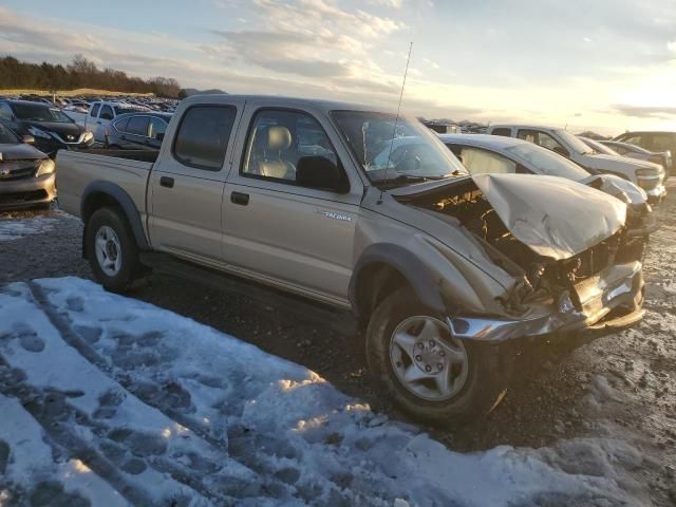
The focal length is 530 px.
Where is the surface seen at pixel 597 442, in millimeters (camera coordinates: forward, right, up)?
(3244, 1577, -1147)

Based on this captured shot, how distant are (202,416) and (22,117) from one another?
1448 centimetres

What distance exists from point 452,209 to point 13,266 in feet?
16.2

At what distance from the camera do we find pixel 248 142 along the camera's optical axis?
171 inches

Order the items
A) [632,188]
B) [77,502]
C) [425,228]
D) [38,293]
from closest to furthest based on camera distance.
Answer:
[77,502] → [425,228] → [38,293] → [632,188]

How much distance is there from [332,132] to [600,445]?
2688 millimetres

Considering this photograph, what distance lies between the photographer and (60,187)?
19.1 ft

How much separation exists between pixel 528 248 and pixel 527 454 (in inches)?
48.4

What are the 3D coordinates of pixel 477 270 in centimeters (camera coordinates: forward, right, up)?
(306, 80, -10)

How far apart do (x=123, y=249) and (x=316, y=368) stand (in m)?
2.40

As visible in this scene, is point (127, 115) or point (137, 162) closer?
point (137, 162)

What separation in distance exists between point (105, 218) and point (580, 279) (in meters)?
4.32

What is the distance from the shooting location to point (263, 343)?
175 inches

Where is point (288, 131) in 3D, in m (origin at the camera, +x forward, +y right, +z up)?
(4.19, -0.39, 0.96)

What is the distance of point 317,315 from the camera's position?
12.6ft

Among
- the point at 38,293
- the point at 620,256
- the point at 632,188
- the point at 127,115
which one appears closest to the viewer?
the point at 620,256

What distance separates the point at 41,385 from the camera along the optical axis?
11.4 feet

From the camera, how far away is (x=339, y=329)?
3.73 m

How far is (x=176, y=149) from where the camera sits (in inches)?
191

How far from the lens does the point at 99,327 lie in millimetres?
4371

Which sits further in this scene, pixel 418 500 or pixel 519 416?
pixel 519 416

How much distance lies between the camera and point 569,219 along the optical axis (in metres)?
3.33
